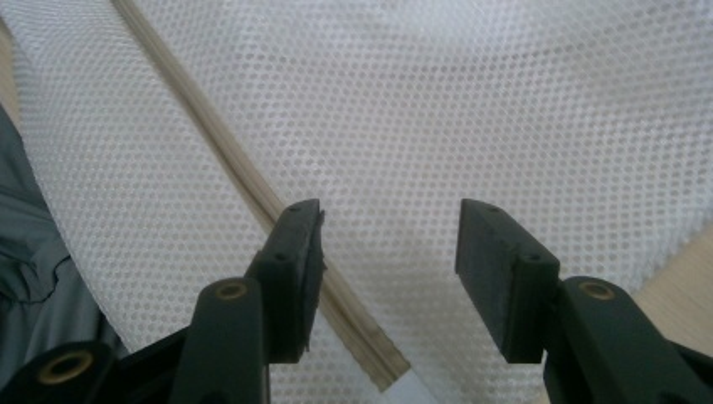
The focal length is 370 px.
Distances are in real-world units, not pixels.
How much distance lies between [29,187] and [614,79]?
0.350 m

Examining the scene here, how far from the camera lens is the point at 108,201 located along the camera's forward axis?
15.2 cm

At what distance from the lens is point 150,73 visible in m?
0.174

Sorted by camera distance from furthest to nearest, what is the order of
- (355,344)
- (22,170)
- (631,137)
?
1. (22,170)
2. (631,137)
3. (355,344)

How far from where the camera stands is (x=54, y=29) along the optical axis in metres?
0.185

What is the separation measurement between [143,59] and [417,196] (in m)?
0.149

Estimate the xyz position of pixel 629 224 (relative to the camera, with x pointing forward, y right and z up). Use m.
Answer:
(0.151, 0.115, -0.009)

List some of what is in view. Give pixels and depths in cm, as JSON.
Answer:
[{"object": "zipper", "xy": [253, 194], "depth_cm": 15.6}]

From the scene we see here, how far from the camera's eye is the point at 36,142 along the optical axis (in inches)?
6.47

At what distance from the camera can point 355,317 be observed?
139mm

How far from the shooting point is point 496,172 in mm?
164

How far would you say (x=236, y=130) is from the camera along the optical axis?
6.55 inches

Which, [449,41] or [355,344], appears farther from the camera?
[449,41]

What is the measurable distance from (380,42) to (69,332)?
23.2 cm

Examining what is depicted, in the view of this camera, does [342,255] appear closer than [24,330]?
Yes

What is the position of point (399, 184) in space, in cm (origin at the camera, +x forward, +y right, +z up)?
(16.1, 2.0, 0.8)

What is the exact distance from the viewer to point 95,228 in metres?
0.147

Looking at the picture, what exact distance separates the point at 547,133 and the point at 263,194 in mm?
130
